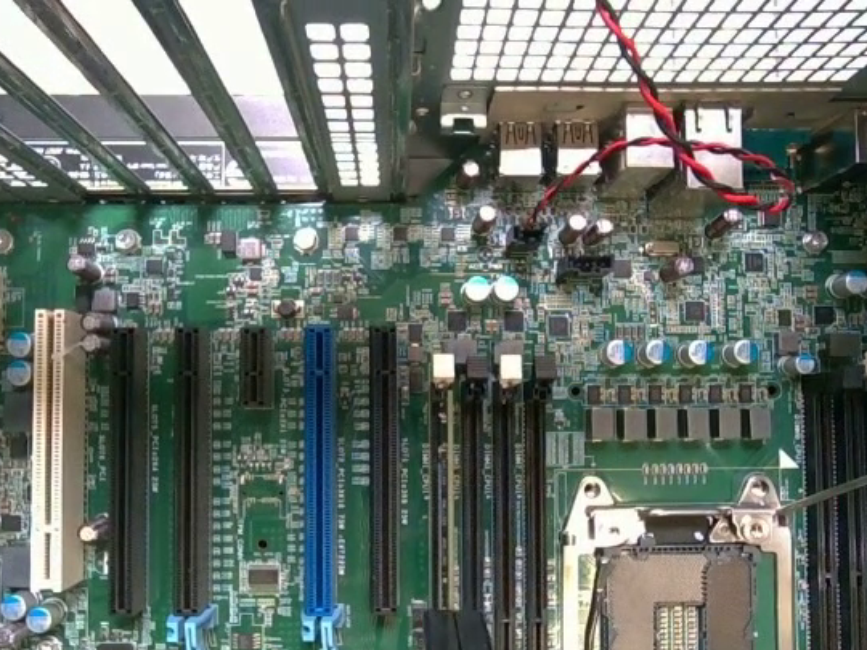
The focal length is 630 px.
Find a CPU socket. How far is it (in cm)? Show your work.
Pixel: (681, 610)
Edge pixels: (562, 609), (793, 607)
Size in the image = √((793 - 562)² + (609 - 607)²) = 231 px
Real size ≈ 7.7 cm
Depth = focal length × real size / size in the image = 630 × 7.7 / 231 = 21.0 cm
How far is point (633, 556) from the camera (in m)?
0.21
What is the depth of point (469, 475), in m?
0.21
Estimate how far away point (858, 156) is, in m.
0.19
